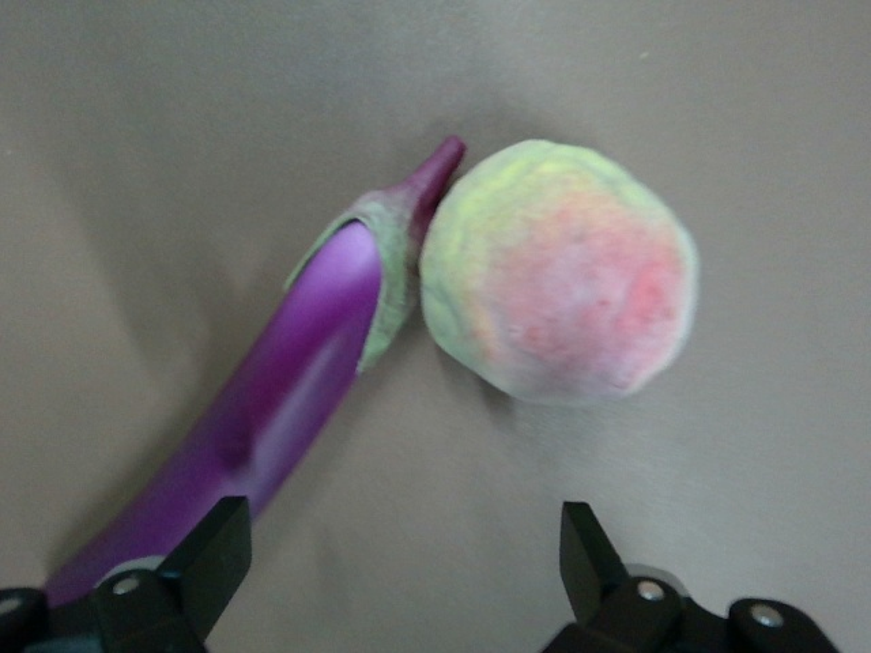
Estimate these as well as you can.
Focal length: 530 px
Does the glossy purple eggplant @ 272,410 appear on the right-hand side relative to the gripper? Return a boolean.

false

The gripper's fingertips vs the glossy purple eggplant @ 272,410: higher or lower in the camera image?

lower

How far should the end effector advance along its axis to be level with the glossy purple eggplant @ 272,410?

around 0.005 metres

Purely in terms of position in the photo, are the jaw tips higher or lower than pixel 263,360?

lower

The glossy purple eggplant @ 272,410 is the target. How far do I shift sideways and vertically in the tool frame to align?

left: 0.042 metres; up: 0.037 metres

